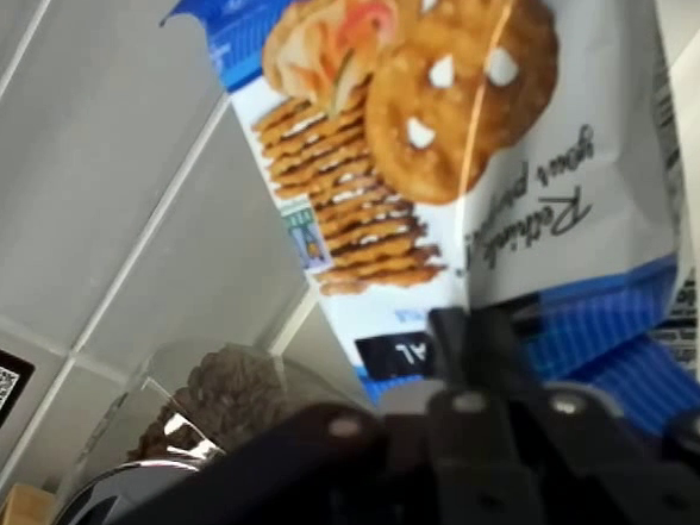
Q1. How far is the spot at pixel <677, 481> from where the picture was taken, in millimeters?
A1. 102 mm

Q2. How far off is the spot at pixel <38, 432> from whoever took this picture, in millimeters?
A2. 525 mm

Q3. Quick one: the spot at pixel <118, 427> or the spot at pixel <64, 80>, which is farther out from the camera?
A3. The spot at pixel <64, 80>

Q4. Depth of the spot at pixel <129, 2> from the viewer, in millimeters?
A4. 447 mm

Q5. please estimate depth for the spot at pixel <450, 86>
Use millimeters.
A5. 146 mm

Q6. Less than 350 mm between the lens and the spot at pixel <582, 379>? Write 1 for yes and 0 for no.
A6. 1

Q7. If you stretched a string from the spot at pixel <38, 432> straight to the spot at pixel <118, 427>, how long would it be, in millimeters?
A7. 158 mm

